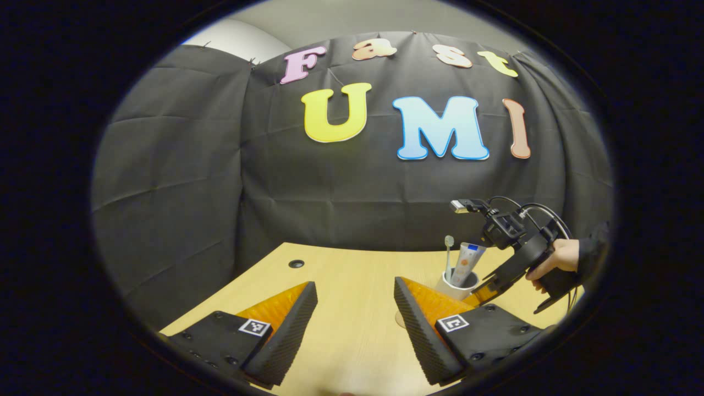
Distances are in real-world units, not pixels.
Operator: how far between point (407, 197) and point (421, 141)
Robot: 33 centimeters.
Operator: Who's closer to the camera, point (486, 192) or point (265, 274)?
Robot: Point (265, 274).
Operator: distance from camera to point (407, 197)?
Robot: 82 centimeters.
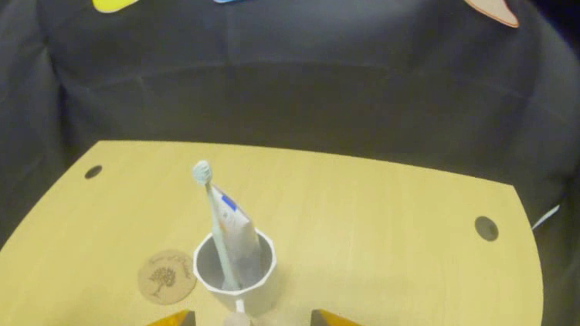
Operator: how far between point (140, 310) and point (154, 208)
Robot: 20 centimeters.
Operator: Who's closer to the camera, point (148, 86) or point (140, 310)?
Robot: Point (140, 310).
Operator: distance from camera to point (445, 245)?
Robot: 29 centimeters.
